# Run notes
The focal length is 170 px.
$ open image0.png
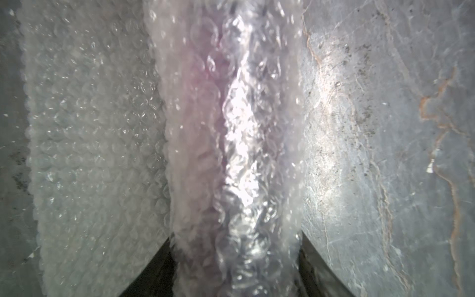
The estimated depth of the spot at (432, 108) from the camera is 0.108 m.
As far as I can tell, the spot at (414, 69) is 0.107 m from the camera.
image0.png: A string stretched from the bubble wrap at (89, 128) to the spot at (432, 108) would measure 0.234 m.
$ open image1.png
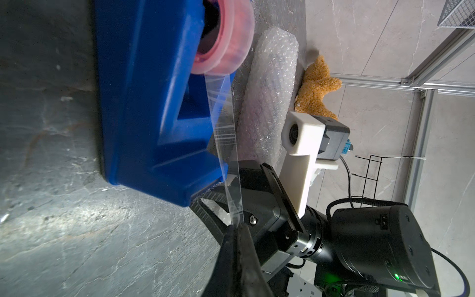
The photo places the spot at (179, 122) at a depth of 0.093 m.
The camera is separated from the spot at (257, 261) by 0.069 m.
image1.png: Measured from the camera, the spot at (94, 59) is 0.093 m away.
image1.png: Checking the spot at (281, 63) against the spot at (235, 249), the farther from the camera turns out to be the spot at (281, 63).
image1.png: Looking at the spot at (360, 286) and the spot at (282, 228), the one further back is the spot at (360, 286).
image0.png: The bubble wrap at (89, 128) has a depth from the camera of 0.120 m.
